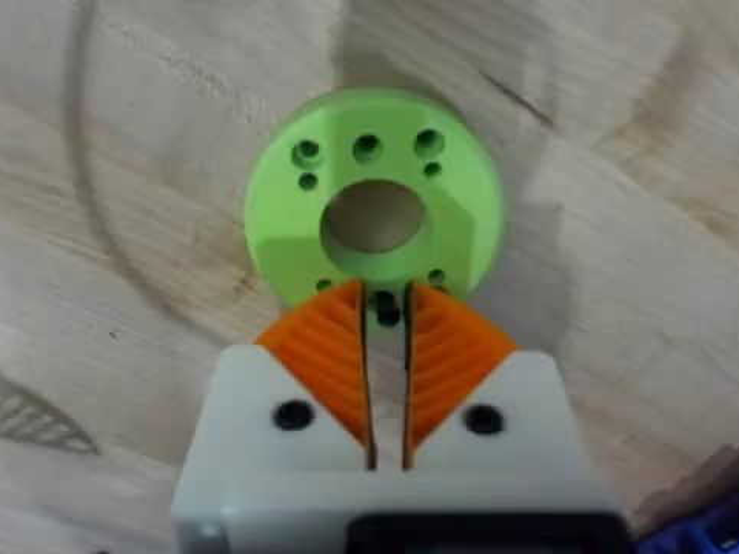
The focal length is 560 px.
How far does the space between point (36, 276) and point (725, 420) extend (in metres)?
0.310

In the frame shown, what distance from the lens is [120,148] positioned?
19.3 cm

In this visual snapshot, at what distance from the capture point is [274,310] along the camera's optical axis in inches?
9.02

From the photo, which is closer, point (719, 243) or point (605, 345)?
point (719, 243)

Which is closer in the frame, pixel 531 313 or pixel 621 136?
pixel 621 136

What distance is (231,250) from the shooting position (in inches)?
8.44

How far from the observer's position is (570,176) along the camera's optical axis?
0.662 feet

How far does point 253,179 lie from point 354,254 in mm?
49

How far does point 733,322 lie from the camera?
0.237 m

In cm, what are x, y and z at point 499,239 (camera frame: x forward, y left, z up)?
(19.2, -4.4, 1.3)

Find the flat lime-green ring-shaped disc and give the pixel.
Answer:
(371, 196)

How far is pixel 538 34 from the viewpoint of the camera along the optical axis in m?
0.177

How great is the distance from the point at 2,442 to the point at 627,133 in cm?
29.9

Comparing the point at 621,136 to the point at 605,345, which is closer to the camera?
the point at 621,136

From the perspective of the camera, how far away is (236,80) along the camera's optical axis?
18.2 centimetres

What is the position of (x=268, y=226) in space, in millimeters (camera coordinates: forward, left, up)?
(188, 34, 17)

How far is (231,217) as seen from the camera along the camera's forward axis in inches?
8.16

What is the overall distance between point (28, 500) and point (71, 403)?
75mm
